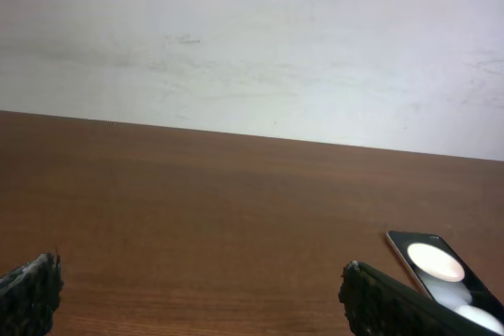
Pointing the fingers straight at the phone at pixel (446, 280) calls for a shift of 25.8 centimetres to the right and 17.8 centimetres down.
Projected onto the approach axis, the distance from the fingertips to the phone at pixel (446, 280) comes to 16.7 centimetres.
